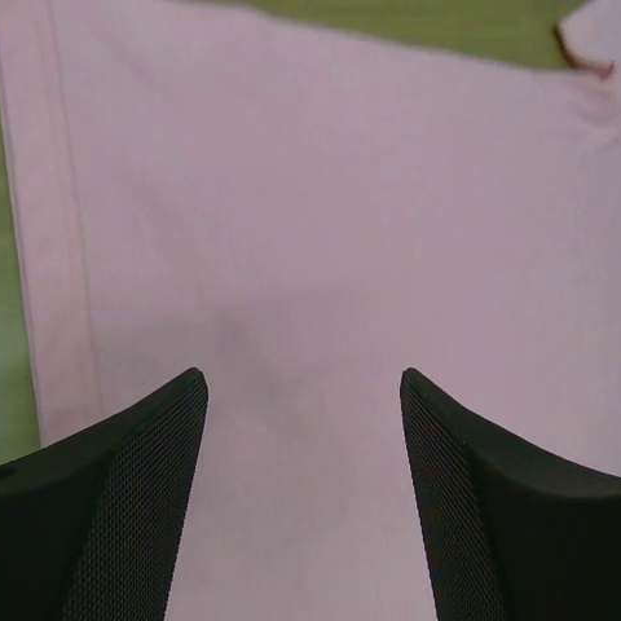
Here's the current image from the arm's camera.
Q: What left-right shift would put the TCP in line with the t-shirt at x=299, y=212, in mm? Positive means right.
A: -6
Q: remaining TCP advance to the t-shirt, in mm?
A: 130
